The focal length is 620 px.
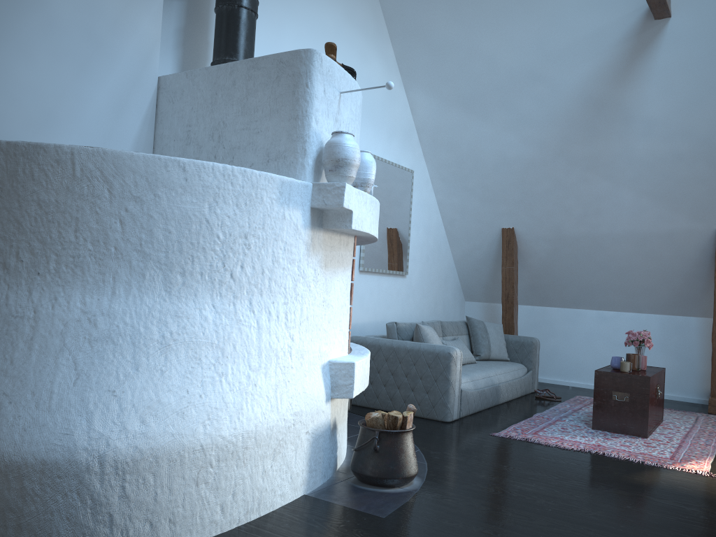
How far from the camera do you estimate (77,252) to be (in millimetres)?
2607

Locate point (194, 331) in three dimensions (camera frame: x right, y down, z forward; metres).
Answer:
(-0.71, 0.27, 2.70)

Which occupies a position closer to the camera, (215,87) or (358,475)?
(358,475)

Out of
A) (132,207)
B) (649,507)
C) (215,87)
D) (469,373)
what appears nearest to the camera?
(132,207)

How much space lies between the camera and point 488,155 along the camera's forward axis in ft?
22.5

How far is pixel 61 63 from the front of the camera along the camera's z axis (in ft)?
11.0

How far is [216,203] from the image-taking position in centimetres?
283

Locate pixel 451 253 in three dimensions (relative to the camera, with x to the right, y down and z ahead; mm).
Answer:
(1207, -194, 8016)

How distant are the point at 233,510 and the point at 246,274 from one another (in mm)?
1041

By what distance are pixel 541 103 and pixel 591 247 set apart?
179 centimetres

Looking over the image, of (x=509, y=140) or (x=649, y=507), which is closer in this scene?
(x=649, y=507)

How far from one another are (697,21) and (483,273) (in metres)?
3.72

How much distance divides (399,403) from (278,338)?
2510 mm

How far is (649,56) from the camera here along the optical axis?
549 cm

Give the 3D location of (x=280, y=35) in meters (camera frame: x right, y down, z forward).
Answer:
(-0.64, -1.91, 5.09)

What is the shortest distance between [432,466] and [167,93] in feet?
9.23

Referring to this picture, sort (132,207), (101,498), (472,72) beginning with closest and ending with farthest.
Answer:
(101,498) < (132,207) < (472,72)

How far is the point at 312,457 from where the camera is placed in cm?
322

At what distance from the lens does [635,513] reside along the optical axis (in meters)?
3.16

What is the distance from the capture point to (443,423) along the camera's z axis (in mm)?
5033

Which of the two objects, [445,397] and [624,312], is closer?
[445,397]

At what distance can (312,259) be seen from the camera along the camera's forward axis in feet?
10.7

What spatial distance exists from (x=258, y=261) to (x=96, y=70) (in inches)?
62.1
